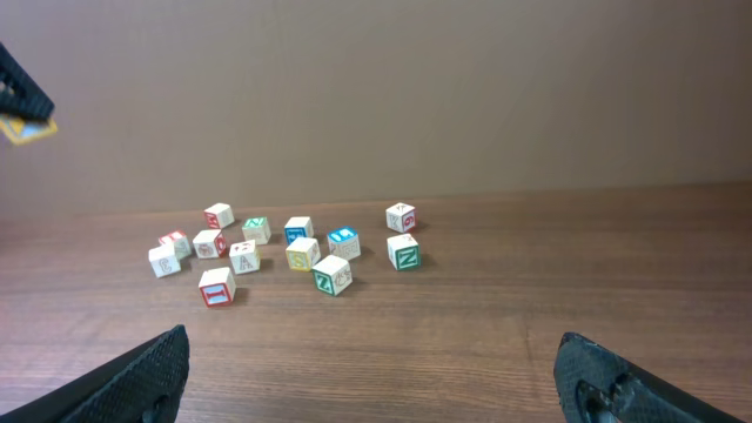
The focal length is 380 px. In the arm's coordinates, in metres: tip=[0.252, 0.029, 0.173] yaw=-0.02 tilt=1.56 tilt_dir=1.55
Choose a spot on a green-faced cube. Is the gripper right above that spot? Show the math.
Green-faced cube: pixel (403, 246)
Going straight down, the gripper lands: below the picture
Offset right in the picture ≈ 0.018 m
Offset up in the picture ≈ 0.311 m
Picture right, in the arm's axes = (cos(yaw), sin(yaw)) = (cos(-0.02), sin(-0.02)) = (1.000, -0.020)
Picture up, in the arm's axes = (-sin(yaw), cos(yaw)) = (0.020, 1.000)
Move = offset right · picture right + offset up · picture up = 0.018 · (1.000, -0.020) + 0.311 · (0.020, 1.000) = (0.024, 0.311) m
New position = tip + move = (0.252, 0.029) + (0.024, 0.311) = (0.276, 0.340) m
Distance to move = √(0.024² + 0.311²) = 0.312 m
Lined up (within 0.02 m)? 0.312 ≥ 0.02, so no
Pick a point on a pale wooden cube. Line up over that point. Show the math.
Pale wooden cube: pixel (401, 213)
Going straight down, the gripper lands: below the picture
Offset right in the picture ≈ 0.021 m
Offset up in the picture ≈ 0.399 m
Picture right, in the arm's axes = (cos(yaw), sin(yaw)) = (cos(-0.02), sin(-0.02)) = (1.000, -0.020)
Picture up, in the arm's axes = (-sin(yaw), cos(yaw)) = (0.020, 1.000)
Move = offset right · picture right + offset up · picture up = 0.021 · (1.000, -0.020) + 0.399 · (0.020, 1.000) = (0.029, 0.399) m
New position = tip + move = (0.252, 0.029) + (0.029, 0.399) = (0.281, 0.428) m
Distance to move = √(0.029² + 0.399²) = 0.400 m
Lined up before the move (within 0.02 m)? 0.400 ≥ 0.02, so no
